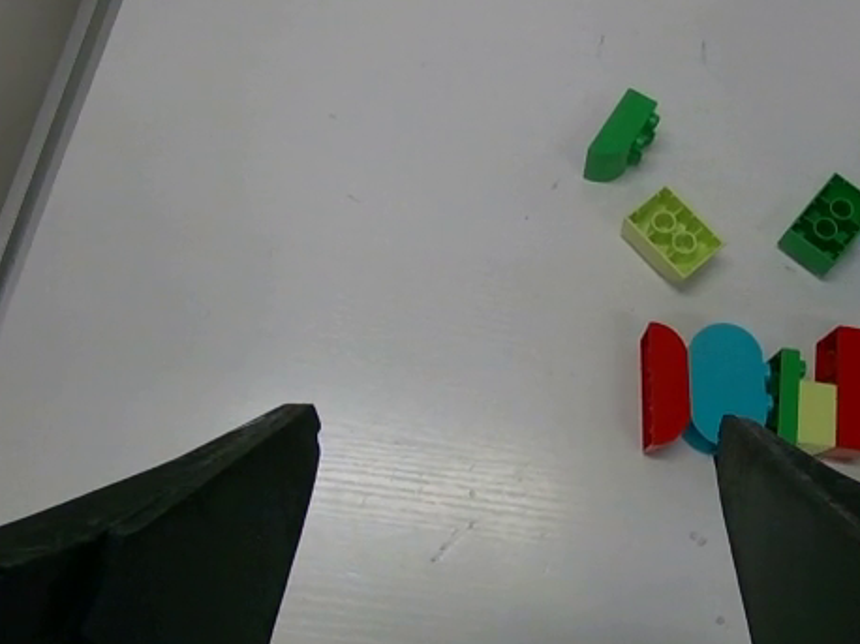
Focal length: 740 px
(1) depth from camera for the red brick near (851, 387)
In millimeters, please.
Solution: 367 millimeters
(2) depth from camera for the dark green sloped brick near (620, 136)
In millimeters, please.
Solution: 404 millimeters
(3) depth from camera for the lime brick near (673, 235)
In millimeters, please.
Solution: 400 millimeters
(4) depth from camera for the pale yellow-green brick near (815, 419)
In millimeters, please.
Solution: 361 millimeters
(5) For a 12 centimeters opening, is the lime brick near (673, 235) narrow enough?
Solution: Yes
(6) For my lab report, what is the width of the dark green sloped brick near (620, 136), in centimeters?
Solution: 2.6 centimeters
